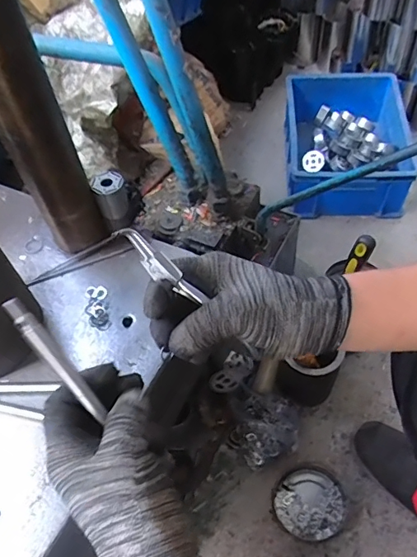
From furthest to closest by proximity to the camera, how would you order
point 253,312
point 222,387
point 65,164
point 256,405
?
1. point 256,405
2. point 222,387
3. point 65,164
4. point 253,312

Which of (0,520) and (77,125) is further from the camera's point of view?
(77,125)

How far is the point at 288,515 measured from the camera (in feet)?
2.542

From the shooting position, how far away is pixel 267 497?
0.794 meters

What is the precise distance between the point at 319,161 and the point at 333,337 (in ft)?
2.876

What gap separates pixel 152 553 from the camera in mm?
261

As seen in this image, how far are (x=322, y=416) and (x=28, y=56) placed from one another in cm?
74.4

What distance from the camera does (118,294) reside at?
551mm

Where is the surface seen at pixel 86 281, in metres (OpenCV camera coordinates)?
(-0.144, 0.006, 0.568)

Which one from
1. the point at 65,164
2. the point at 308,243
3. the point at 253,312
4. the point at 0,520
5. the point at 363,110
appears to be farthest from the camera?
the point at 363,110

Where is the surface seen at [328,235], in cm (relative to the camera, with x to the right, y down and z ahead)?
(29.5, -10.2, 115.0)

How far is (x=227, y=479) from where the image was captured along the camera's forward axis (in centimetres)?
82.1

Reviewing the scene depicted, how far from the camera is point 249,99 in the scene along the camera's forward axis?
5.012 feet

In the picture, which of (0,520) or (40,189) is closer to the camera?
(0,520)

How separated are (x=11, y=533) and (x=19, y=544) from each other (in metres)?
0.014

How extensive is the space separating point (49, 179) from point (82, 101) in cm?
28.4

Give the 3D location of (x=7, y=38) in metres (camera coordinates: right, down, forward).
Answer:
(-0.163, -0.193, 0.411)

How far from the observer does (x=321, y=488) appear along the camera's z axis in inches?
31.43

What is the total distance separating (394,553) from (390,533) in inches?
1.20

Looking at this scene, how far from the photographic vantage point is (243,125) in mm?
1477

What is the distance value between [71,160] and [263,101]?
1.145 m

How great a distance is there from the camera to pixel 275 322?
341 mm

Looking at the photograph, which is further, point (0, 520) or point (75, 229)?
point (75, 229)
